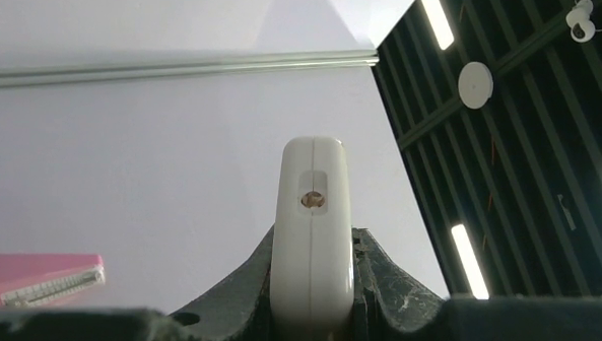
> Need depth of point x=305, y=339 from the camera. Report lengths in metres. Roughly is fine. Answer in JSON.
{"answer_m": 0.09}
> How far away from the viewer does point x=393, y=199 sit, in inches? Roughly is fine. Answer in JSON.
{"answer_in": 42}
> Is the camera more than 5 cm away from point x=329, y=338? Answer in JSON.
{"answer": true}
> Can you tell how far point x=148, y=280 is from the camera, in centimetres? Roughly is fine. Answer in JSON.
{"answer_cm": 84}
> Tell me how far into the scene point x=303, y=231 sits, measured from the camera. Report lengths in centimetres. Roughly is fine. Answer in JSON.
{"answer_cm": 10}
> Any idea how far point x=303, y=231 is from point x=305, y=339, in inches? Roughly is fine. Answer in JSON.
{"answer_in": 1}
